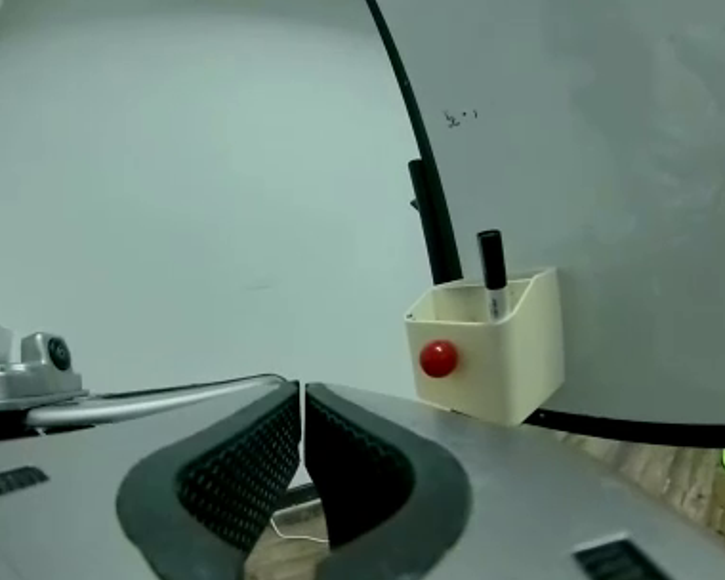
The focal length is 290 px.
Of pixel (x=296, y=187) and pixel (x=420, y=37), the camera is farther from pixel (x=296, y=187).
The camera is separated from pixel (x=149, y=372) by 115.5cm.
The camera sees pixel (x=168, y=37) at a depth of 109.4cm.
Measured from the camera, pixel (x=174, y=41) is 111.5cm away.
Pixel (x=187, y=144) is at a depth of 121.3cm.
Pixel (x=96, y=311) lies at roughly 102.0cm from the camera.
